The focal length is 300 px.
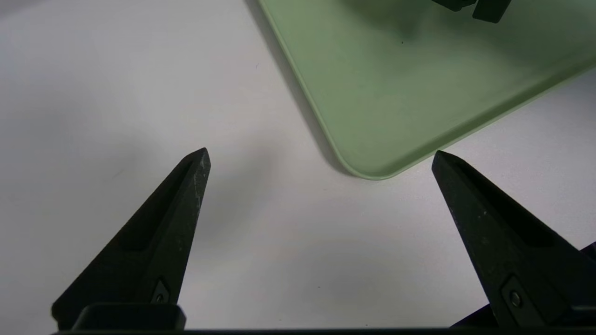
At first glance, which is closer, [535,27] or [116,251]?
[116,251]

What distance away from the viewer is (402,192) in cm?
24.2

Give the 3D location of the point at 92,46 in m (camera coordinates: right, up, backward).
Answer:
(-0.147, 0.089, -0.214)

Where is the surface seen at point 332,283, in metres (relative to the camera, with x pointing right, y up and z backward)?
(0.028, -0.090, -0.239)

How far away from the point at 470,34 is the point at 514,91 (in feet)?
0.20

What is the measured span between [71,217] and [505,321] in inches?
10.24

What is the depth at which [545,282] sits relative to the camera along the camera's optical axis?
68mm

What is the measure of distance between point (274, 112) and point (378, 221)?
11.9 centimetres

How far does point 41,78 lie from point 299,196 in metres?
0.20

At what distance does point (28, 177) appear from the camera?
21.2 cm

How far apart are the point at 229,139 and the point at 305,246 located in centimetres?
10.1

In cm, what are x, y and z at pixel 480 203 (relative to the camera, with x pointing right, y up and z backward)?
(5.6, -1.0, -9.1)

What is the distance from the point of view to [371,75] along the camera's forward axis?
234mm

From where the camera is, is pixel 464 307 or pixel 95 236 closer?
pixel 95 236

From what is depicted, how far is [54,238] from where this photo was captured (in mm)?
216

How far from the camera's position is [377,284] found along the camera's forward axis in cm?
24.3

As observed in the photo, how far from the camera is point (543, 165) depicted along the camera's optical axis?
0.835 ft

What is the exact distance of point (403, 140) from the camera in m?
0.24

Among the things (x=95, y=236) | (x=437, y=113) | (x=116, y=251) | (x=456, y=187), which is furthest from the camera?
(x=437, y=113)

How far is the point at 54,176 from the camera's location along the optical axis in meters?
0.21

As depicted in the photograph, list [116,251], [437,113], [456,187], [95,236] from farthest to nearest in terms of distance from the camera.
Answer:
[437,113], [95,236], [456,187], [116,251]

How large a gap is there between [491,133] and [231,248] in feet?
0.76

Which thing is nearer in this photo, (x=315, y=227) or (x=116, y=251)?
(x=116, y=251)
